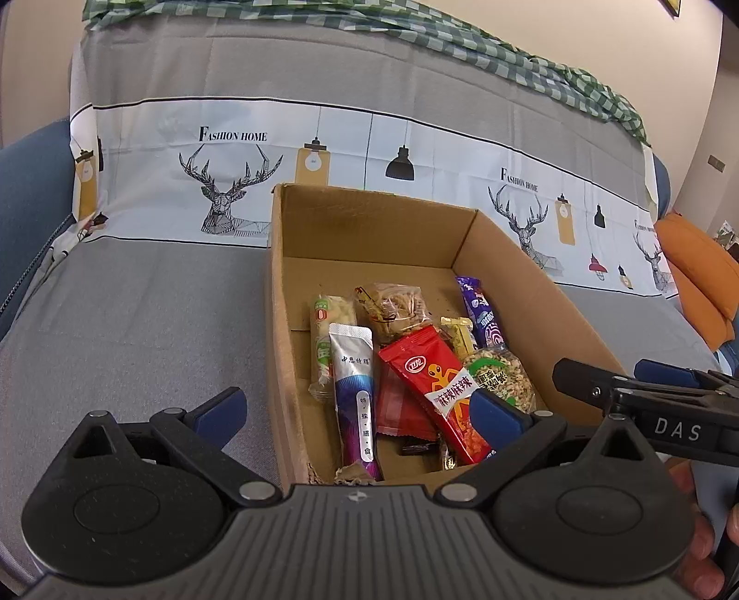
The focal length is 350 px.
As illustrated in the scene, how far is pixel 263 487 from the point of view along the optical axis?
0.201ft

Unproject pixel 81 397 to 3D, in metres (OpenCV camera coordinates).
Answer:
(-0.257, 0.081, 0.233)

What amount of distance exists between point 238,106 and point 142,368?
47.1cm

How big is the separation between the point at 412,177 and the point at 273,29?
39.5 cm

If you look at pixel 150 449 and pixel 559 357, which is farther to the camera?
pixel 559 357

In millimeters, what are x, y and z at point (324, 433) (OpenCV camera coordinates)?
(-29, 101, 268)

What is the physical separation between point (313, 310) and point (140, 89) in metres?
0.530

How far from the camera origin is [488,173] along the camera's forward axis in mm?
655

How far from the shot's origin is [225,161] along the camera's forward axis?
52.5 cm

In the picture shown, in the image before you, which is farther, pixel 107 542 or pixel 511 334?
pixel 511 334

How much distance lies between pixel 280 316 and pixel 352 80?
0.542 metres

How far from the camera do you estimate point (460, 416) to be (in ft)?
0.847

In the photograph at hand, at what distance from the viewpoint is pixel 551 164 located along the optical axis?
2.292 ft

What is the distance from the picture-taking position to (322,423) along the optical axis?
27.4 cm

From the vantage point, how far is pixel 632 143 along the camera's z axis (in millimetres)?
785

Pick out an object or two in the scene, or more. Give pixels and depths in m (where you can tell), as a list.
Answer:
- green label (500,376): 0.298 m
- orange cushion (697,277)
- silver-purple stick pack (355,390): 0.258 m
- cardboard box (521,286): 0.374 m
- purple bar (477,312): 0.395 m
- blue armrest (32,194)

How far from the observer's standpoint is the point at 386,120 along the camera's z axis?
577 mm

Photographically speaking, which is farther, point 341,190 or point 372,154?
point 372,154
